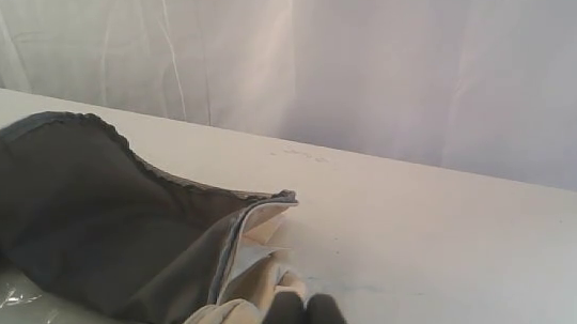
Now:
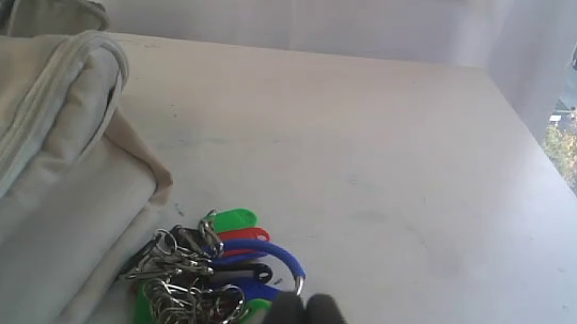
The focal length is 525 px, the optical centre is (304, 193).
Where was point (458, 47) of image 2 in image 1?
out of view
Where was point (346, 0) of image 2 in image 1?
[504, 122]
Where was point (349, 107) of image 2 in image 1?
[491, 254]
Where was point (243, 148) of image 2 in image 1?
[391, 299]
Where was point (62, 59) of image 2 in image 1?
out of view
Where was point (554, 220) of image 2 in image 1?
out of view
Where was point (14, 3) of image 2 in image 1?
[239, 221]
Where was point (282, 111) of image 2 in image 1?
[428, 255]
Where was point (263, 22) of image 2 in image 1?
[420, 133]
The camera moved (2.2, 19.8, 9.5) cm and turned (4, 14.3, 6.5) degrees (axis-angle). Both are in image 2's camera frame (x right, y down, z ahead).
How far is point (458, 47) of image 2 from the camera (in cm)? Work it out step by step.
Match in image 1: out of view, so can't triangulate
Depth by eye ≈ 76.9 cm
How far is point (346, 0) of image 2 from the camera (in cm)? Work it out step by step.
Match in image 1: (504, 122)
Lens distortion: small
Corrected for the turn = (504, 122) rotated by (-4, -14.3, -6.5) degrees = (357, 149)
Disparity in y = 149 - 0 = 149 px
Pixels from centre = 149 - 193 = -44 px
Depth = (focal length × move down - pixels from centre × move ahead) / disparity = (525 × 19.8 - (-44) × 9.5) / 149 = (10395 - (-418)) / 149 = 10813 / 149 = 72.6 cm
